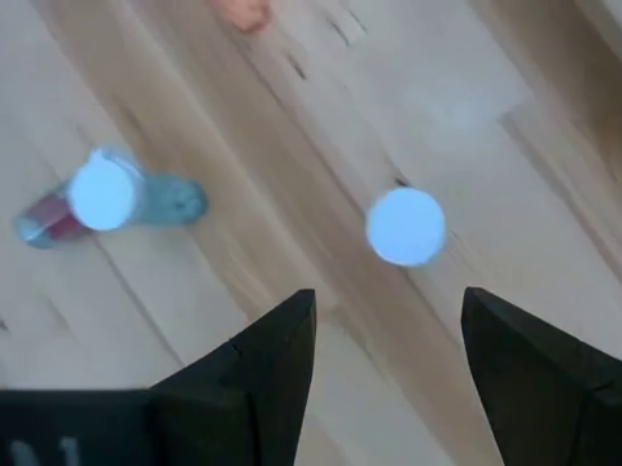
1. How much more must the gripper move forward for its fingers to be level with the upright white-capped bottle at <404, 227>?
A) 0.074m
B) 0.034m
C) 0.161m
B
